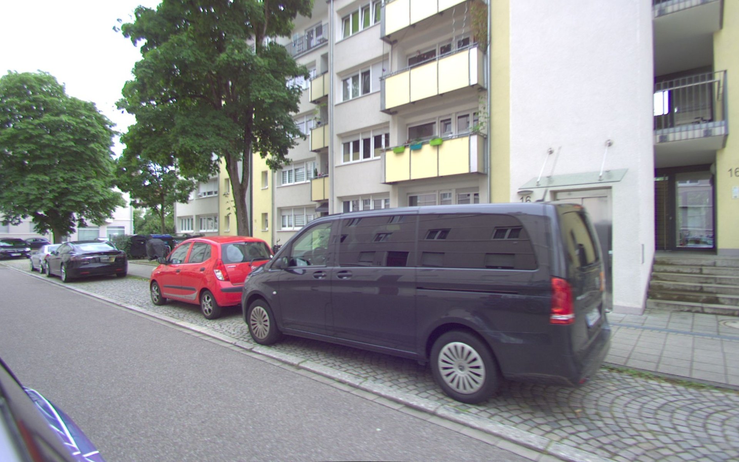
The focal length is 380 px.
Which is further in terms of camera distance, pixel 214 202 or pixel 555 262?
pixel 214 202

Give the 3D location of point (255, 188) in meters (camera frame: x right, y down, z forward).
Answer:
(-7.37, -2.76, 26.11)

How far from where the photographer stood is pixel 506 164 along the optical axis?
12308mm

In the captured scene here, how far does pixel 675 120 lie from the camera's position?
8253mm

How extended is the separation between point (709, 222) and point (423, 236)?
30.5ft

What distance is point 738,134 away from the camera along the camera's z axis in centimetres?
878

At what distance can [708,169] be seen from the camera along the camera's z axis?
37.1 ft

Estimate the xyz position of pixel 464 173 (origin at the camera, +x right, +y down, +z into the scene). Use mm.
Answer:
(3484, -1874, 13290)

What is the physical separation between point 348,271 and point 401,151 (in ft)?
33.0

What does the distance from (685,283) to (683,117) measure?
4.87m

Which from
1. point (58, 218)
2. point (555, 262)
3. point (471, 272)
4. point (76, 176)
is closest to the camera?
point (555, 262)

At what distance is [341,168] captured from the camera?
17.2 metres

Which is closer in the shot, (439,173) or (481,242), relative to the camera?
(481,242)

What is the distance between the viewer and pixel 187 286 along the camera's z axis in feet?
25.1

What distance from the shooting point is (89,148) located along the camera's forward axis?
35.9m

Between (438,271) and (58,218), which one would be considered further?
(58,218)

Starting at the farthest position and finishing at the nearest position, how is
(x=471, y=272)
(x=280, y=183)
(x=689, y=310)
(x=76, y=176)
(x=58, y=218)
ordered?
(x=58, y=218) > (x=76, y=176) > (x=280, y=183) > (x=689, y=310) > (x=471, y=272)

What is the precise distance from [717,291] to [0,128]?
164ft

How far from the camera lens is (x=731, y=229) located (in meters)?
8.86

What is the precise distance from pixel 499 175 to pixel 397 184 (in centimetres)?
409

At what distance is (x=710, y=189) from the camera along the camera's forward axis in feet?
35.5

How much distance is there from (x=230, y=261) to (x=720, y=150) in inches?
445

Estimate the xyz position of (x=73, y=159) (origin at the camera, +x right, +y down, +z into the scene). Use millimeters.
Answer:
(-27832, -6569, 36781)
